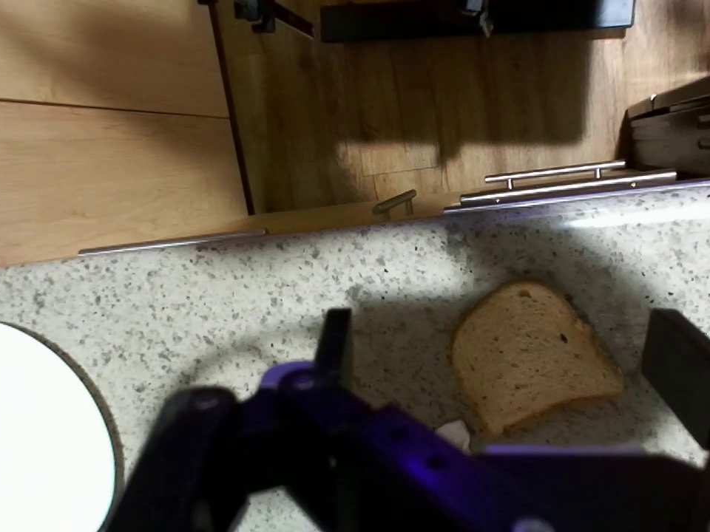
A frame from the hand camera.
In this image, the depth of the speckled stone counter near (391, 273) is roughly 374 mm.
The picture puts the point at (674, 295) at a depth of 317 mm.
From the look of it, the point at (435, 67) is 1163 mm from the camera.
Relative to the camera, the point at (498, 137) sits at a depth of 1153 mm.
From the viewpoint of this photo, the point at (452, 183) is 1225 mm away.
